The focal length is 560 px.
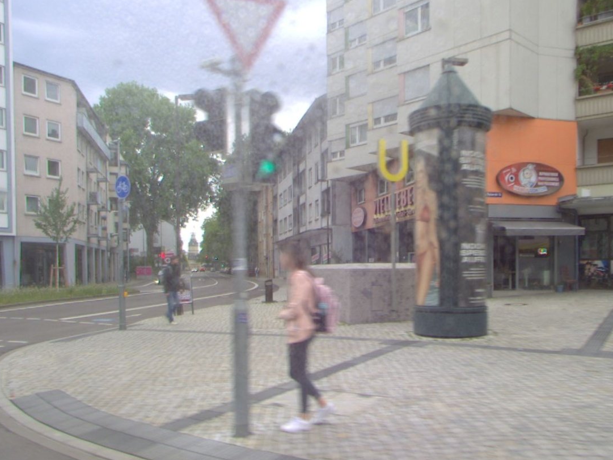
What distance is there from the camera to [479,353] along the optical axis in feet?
30.0

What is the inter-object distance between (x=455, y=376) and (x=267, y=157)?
416 centimetres

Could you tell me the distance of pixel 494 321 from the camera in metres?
13.1

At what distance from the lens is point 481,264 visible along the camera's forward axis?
1087 centimetres

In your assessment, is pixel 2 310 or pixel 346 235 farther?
pixel 346 235

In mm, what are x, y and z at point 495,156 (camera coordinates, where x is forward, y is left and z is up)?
(21690, -7436, 2778)

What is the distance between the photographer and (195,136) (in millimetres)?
4982

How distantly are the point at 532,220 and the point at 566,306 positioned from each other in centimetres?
596

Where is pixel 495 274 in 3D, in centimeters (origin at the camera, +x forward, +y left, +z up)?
(2382, -832, -186)

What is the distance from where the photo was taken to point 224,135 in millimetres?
4947

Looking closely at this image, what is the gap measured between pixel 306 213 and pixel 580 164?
30398 millimetres

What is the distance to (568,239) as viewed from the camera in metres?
22.2

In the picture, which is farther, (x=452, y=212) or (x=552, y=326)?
(x=552, y=326)

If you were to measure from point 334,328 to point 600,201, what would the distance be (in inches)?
747

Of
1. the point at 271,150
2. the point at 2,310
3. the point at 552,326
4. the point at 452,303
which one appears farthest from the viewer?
the point at 2,310

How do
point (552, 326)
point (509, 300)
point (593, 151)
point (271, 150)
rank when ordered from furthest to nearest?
point (593, 151)
point (509, 300)
point (552, 326)
point (271, 150)

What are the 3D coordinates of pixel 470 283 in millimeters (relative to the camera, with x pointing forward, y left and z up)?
(10695, -3235, -1011)

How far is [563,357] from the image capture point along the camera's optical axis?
864cm

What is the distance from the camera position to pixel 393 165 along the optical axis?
30.9 m

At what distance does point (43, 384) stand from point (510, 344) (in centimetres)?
760

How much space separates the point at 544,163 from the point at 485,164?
12502 mm

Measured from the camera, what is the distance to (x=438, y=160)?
1099 cm
